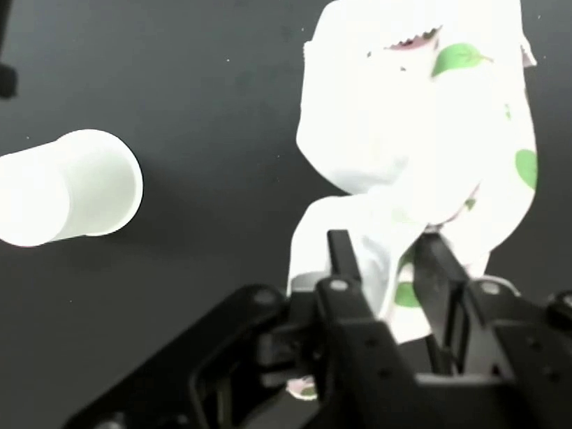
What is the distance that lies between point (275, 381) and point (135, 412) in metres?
0.043

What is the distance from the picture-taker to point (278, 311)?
0.395 ft

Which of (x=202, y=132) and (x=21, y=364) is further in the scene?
(x=21, y=364)

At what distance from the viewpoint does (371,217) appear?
0.555ft

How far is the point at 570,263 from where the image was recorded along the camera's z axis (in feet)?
1.435

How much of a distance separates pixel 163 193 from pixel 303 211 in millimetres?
121

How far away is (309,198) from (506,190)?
0.920ft

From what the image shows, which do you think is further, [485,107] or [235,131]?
[235,131]

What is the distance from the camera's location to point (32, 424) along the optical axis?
0.481 metres

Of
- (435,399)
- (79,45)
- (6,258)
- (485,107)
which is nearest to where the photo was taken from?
(435,399)

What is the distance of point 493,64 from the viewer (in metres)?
0.155

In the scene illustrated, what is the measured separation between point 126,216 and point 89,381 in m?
0.160

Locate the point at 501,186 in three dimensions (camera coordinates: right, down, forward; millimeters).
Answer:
(68, -9, 161)

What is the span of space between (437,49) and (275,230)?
0.967 ft

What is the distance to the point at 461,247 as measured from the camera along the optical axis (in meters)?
0.165

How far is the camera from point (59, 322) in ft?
1.518

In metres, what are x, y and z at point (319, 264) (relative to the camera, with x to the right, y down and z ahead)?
(0.010, 0.015, 0.158)

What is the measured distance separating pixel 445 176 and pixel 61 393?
1.453 ft

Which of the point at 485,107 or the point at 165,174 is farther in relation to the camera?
the point at 165,174

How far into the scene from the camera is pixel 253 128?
0.429m

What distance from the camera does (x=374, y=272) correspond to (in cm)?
16.2

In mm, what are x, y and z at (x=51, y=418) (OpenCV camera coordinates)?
(-216, 188, 479)

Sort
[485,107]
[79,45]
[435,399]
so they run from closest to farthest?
[435,399] < [485,107] < [79,45]
